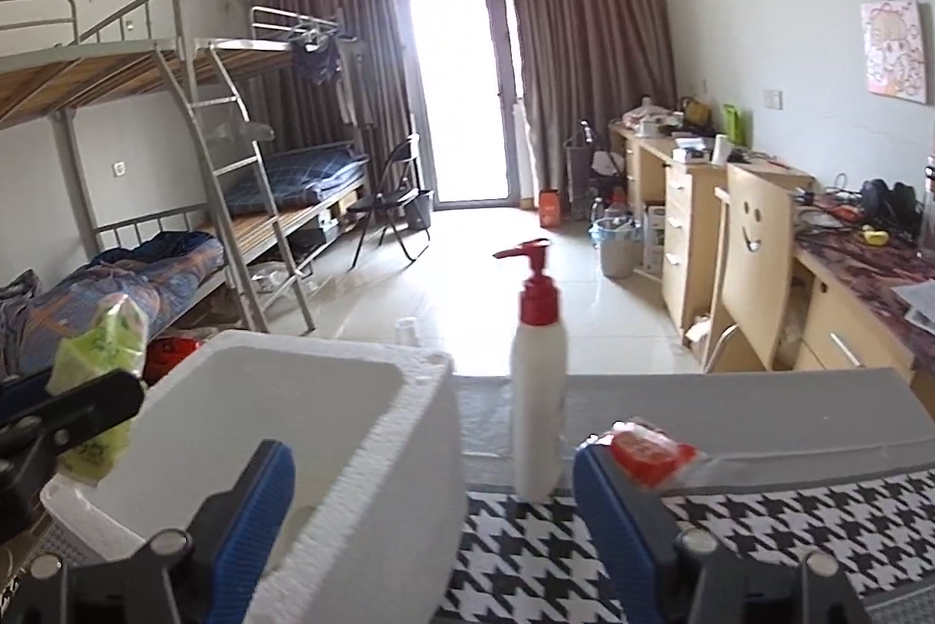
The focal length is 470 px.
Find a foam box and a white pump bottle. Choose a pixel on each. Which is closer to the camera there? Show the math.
Foam box: pixel (370, 539), depth ≈ 17.0 cm
White pump bottle: pixel (538, 393), depth ≈ 29.4 cm
Depths: 17.0 < 29.4
Closer: foam box
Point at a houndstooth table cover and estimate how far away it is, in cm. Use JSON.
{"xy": [775, 539], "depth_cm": 25.3}
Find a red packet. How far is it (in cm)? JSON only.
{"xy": [649, 455], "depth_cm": 33.1}
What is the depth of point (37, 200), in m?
1.704
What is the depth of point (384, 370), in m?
0.245
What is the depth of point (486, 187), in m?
3.799
